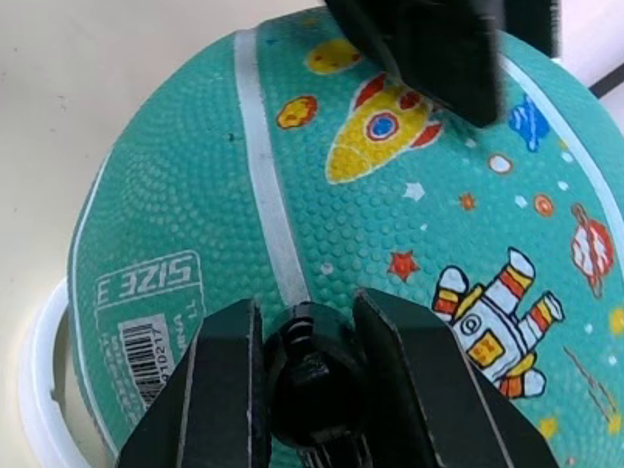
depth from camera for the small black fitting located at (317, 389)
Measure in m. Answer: Roughly 0.086 m.
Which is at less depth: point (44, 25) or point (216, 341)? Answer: Closer: point (216, 341)
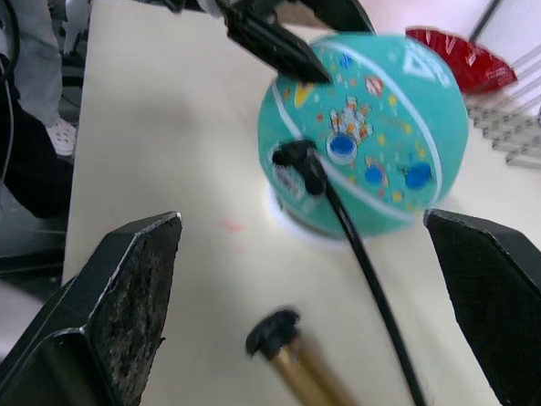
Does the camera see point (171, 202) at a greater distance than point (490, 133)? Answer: Nope.
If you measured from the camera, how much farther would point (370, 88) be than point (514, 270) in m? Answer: 0.165 m more distance.
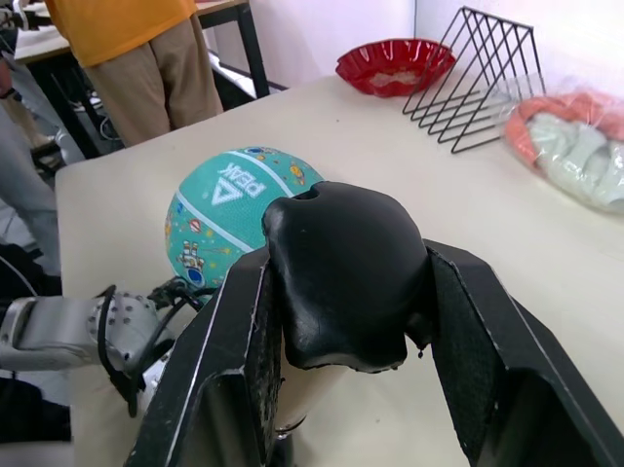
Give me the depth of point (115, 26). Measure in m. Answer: That's 0.990 m.
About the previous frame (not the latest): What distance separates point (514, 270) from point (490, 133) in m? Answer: The distance is about 0.642 m.
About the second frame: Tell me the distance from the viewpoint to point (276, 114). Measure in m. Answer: Maybe 0.256 m.
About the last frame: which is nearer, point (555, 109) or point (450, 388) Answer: Pretty sure it's point (450, 388).
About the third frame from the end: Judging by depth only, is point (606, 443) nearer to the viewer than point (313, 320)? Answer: Nope.
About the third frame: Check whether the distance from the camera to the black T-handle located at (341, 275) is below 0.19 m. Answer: Yep.
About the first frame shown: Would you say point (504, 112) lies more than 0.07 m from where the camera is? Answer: Yep.
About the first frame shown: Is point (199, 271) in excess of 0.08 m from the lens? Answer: Yep.
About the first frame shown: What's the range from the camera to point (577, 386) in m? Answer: Depth: 0.119 m.
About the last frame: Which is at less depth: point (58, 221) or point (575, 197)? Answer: Point (575, 197) is closer.
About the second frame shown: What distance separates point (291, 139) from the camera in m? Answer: It's 0.252 m away.
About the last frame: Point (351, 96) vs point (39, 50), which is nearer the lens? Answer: Looks like point (351, 96).
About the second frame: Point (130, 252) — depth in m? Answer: Around 0.069 m.
